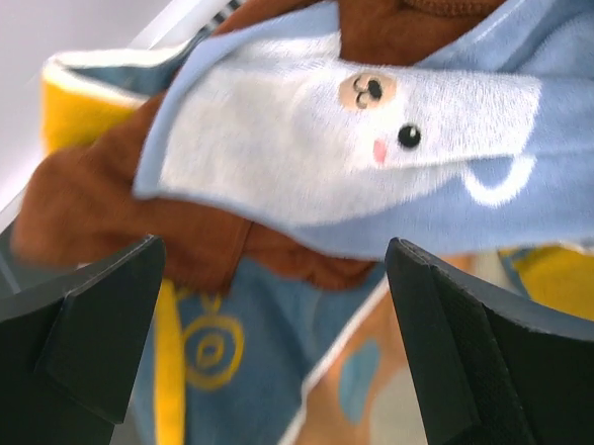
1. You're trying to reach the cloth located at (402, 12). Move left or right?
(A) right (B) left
A
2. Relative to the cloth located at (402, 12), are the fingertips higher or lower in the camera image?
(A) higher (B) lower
B
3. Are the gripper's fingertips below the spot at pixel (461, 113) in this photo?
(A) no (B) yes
B
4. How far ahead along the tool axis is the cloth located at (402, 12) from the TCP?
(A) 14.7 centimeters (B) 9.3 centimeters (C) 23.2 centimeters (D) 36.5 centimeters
A
